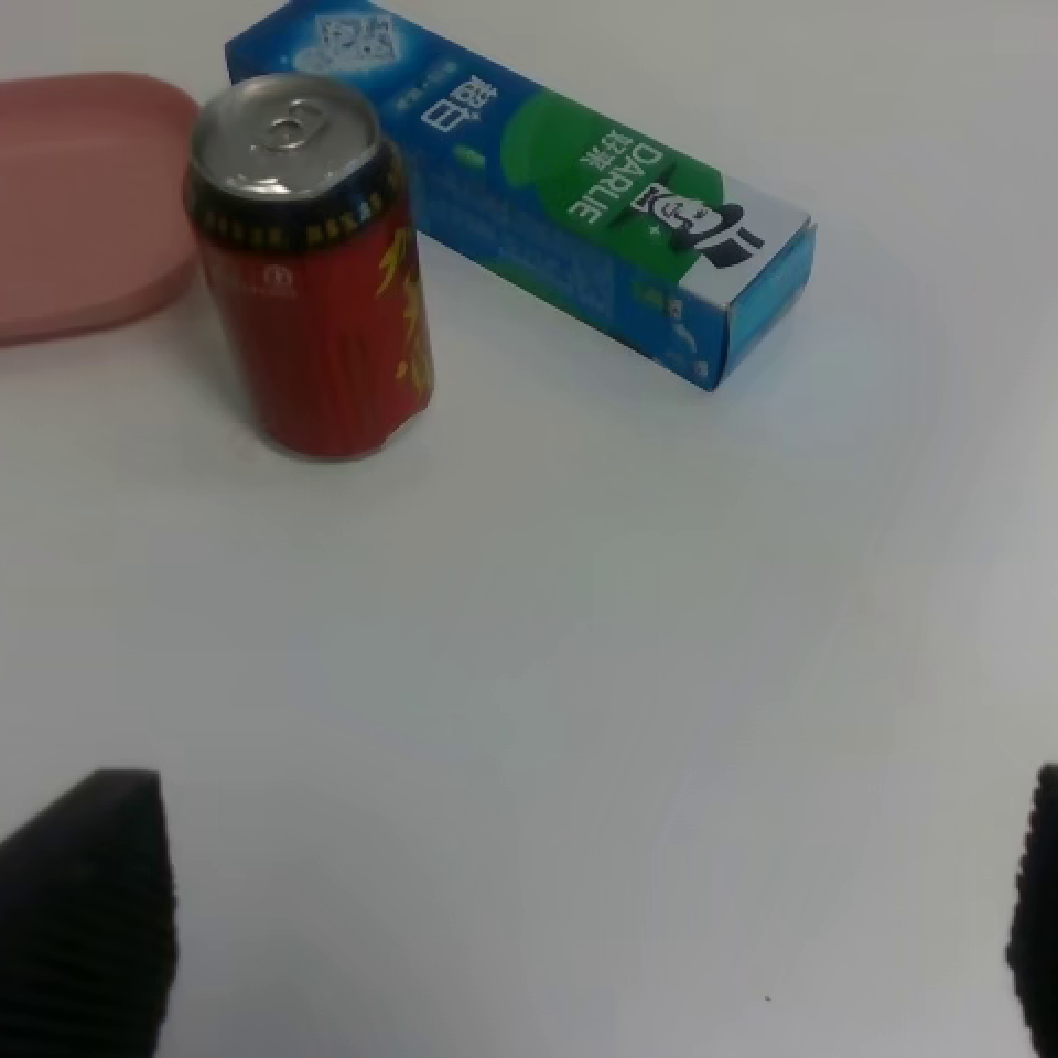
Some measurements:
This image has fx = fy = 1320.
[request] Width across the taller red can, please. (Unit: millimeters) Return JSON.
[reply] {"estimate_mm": 65}
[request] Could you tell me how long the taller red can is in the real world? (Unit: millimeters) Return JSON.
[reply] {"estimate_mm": 125}
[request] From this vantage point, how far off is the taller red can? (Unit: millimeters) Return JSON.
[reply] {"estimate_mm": 390}
